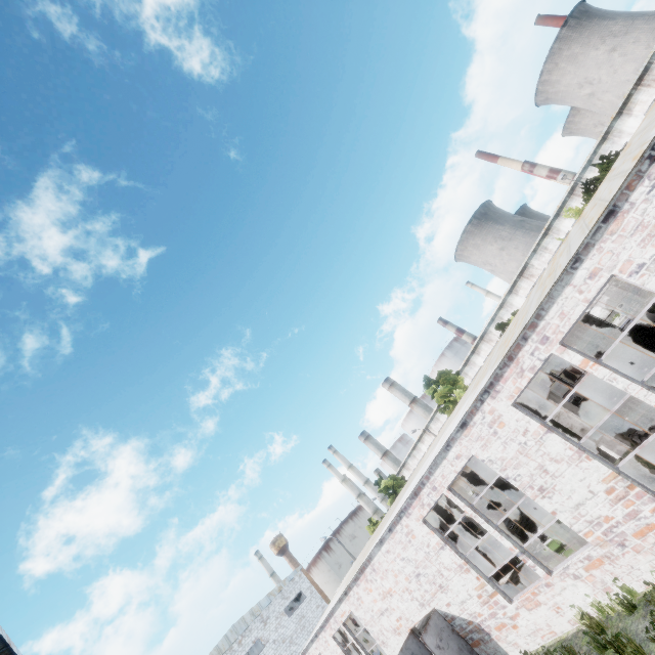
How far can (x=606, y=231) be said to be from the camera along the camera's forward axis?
249 inches

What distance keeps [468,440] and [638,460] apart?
4887mm

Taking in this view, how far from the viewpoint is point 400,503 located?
13070 millimetres

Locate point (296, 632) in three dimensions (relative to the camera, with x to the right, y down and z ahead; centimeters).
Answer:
(-351, 3437, 3684)

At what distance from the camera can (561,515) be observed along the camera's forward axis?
323 inches

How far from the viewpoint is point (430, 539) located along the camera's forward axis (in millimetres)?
11227

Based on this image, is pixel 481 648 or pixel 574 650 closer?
pixel 574 650

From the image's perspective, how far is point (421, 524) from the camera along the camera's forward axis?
11328mm

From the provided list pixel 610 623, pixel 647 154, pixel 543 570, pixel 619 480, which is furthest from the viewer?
pixel 543 570

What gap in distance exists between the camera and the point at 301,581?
41.0 meters

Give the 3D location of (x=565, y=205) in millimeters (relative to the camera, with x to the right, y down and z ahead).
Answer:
(23977, -12323, 33000)

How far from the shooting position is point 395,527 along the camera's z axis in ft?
40.0

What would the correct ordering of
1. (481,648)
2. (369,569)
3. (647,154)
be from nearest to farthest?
(647,154), (481,648), (369,569)

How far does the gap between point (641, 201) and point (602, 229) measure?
0.67 meters

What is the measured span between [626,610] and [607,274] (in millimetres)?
7526

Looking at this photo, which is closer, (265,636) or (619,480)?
(619,480)

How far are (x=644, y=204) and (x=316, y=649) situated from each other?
25441 mm

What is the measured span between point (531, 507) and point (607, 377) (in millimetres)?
14127

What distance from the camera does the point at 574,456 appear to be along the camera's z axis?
7676mm

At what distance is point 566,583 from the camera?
28.0 ft

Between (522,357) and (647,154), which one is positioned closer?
(647,154)

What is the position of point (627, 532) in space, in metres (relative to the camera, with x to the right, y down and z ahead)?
(6.75, 4.61, 7.36)

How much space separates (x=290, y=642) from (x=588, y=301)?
46765 millimetres
